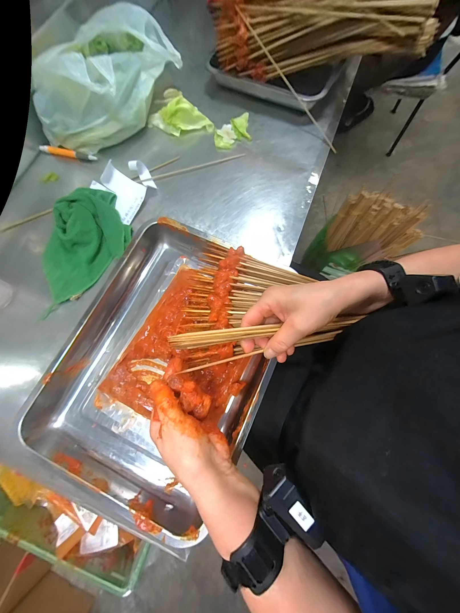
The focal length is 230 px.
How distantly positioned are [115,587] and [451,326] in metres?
0.73

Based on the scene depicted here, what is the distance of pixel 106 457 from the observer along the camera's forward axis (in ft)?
1.05

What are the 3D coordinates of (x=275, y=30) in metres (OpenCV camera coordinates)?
(0.090, -0.546, 0.450)

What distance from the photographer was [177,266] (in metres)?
0.40

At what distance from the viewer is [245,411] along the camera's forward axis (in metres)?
0.31

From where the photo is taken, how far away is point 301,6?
16.30 inches

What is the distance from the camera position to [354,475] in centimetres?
16.1

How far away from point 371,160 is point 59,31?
1.40 metres

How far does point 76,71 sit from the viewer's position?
38.0cm

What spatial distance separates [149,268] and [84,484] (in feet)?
1.05

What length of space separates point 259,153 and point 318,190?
840 millimetres

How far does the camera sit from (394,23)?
0.40 m

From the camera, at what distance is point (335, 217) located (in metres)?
0.82

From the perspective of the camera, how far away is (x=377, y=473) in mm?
151

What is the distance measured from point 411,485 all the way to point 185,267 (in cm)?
37.1

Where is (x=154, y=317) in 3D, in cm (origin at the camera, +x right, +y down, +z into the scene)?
(-12.3, 1.7, 36.9)

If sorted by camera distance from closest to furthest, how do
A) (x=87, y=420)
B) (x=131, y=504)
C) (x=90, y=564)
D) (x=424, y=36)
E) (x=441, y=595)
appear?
1. (x=441, y=595)
2. (x=131, y=504)
3. (x=87, y=420)
4. (x=424, y=36)
5. (x=90, y=564)

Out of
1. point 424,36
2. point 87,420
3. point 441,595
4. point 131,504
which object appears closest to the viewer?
point 441,595

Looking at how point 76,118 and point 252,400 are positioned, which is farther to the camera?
point 76,118

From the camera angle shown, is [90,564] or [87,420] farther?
[90,564]

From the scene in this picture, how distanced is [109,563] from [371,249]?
3.609 feet

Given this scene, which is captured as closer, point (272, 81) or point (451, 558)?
point (451, 558)

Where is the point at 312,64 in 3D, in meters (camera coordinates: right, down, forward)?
(0.182, -0.537, 0.504)
